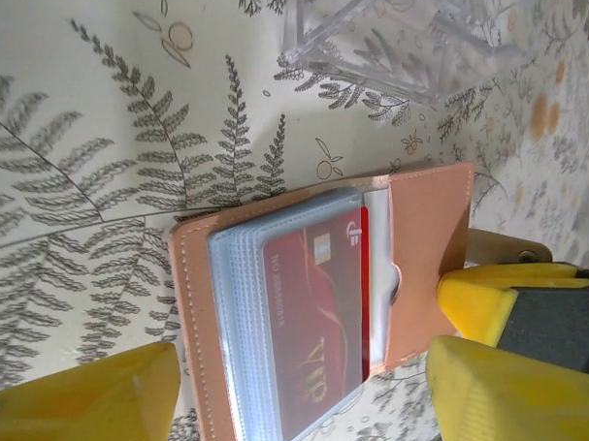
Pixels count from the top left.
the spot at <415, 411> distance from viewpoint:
25.7 cm
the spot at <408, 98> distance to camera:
18.5 cm
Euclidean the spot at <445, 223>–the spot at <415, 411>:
14.4 cm
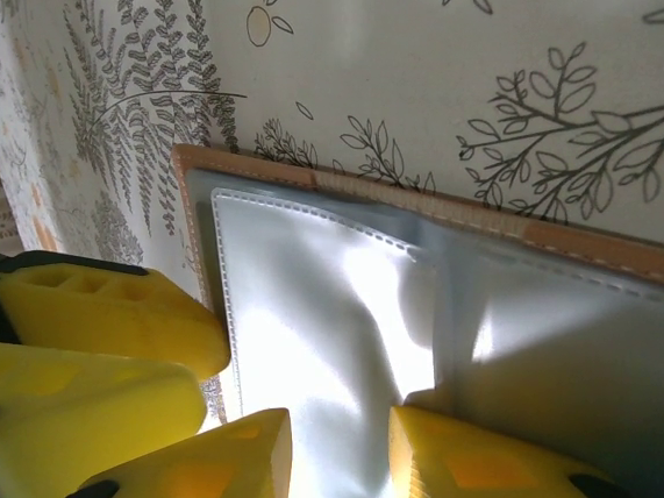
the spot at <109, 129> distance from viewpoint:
18.4 cm
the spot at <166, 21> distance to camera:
12.4 cm
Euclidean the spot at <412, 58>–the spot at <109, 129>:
15.3 cm
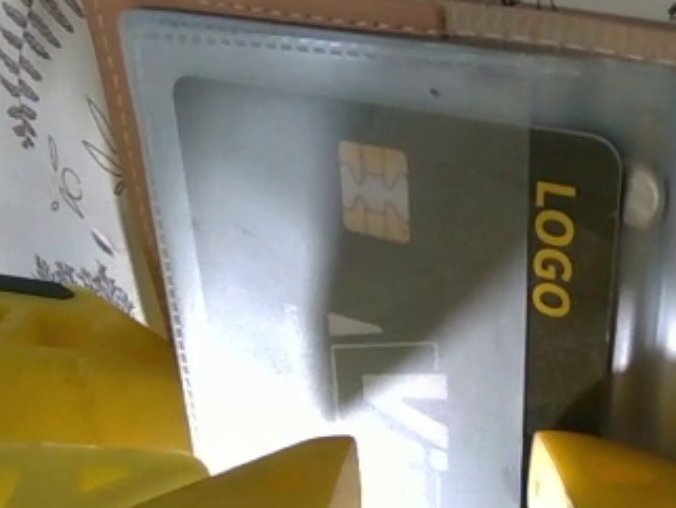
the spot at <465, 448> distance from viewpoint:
10.1 cm
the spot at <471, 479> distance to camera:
10.2 cm
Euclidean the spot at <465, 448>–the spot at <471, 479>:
0.4 cm
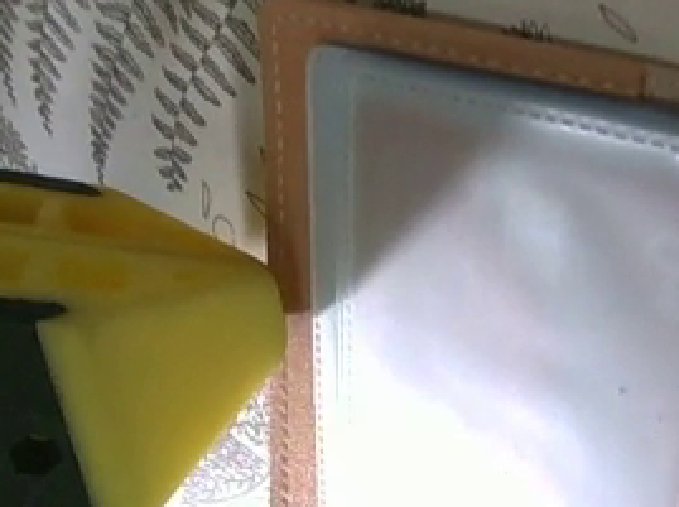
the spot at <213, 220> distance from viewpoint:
17.6 cm
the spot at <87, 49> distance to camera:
18.4 cm
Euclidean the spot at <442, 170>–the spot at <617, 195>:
2.4 cm
